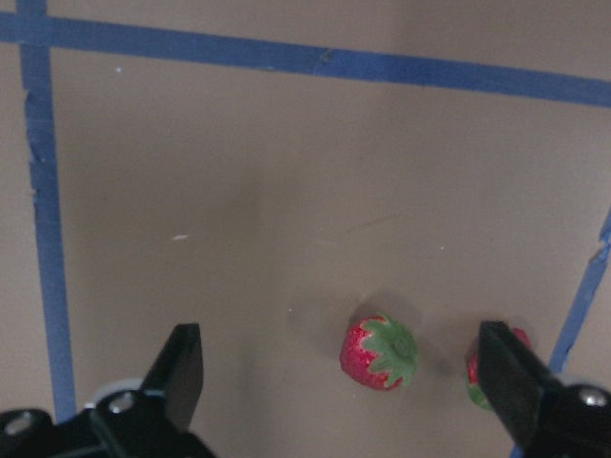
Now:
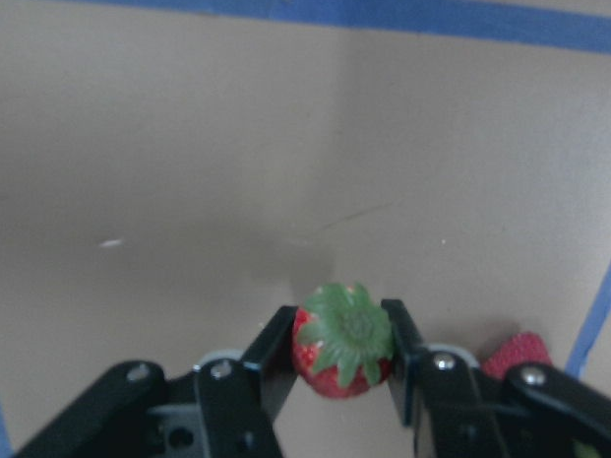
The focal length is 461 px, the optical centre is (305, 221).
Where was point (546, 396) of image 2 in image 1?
on the gripper
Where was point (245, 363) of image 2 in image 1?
on the gripper
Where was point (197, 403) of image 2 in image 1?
on the gripper
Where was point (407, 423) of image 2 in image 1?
on the gripper
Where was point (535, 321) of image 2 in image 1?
[519, 318]
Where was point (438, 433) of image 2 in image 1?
on the gripper
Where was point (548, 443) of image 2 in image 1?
on the gripper
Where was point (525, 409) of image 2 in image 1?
on the gripper
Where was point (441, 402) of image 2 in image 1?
on the gripper
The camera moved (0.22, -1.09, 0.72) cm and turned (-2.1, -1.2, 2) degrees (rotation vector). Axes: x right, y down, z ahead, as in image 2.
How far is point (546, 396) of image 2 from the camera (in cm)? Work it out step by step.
Match in image 1: it moves with the camera, so can't triangulate
Depth ≈ 9.8 cm
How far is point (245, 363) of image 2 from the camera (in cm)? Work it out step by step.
Match in image 1: it moves with the camera, so can't triangulate
Depth ≈ 11.4 cm
